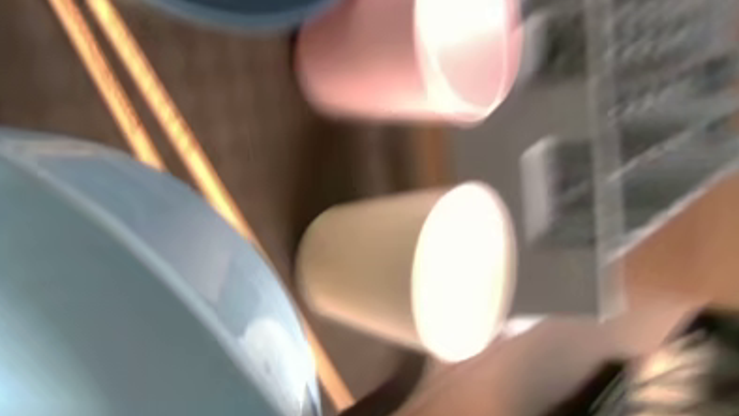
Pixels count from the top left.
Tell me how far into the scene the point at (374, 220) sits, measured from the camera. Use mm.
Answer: Approximately 281 mm.
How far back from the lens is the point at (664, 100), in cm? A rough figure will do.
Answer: Its depth is about 67 cm.
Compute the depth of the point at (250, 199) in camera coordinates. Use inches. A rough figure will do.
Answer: The point at (250, 199) sits about 11 in away.
